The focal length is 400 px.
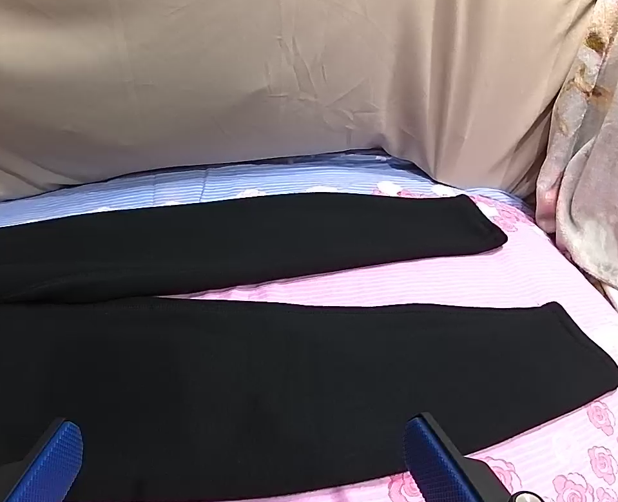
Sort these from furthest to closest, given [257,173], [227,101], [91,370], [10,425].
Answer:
1. [257,173]
2. [227,101]
3. [91,370]
4. [10,425]

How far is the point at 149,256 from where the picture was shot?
34.2cm

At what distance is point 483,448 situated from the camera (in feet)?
0.740

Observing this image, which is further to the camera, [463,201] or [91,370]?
[463,201]

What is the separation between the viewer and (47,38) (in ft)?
0.975

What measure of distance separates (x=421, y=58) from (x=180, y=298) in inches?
15.38

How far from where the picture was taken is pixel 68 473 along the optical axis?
8.3 cm

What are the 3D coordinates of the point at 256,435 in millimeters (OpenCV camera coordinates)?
(-29, 109, 216)

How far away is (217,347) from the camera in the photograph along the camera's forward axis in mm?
269

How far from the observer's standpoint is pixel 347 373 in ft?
0.870

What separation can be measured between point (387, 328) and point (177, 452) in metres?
0.184

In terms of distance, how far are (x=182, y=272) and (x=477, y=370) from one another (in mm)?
253

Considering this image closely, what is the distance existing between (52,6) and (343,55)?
0.308 metres

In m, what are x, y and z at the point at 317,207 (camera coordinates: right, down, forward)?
(0.010, -0.049, 0.445)

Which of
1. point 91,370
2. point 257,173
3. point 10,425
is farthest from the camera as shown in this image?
point 257,173

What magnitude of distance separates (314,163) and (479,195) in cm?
27.0

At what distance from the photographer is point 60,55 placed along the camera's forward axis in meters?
0.313

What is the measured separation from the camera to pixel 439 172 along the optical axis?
56.6 cm

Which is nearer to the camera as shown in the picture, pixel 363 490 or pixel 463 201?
pixel 363 490

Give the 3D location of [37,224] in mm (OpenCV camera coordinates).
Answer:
(-312, -41, 384)

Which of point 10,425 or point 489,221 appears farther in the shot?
point 489,221

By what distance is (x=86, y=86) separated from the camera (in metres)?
0.348

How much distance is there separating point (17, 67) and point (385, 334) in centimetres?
44.4
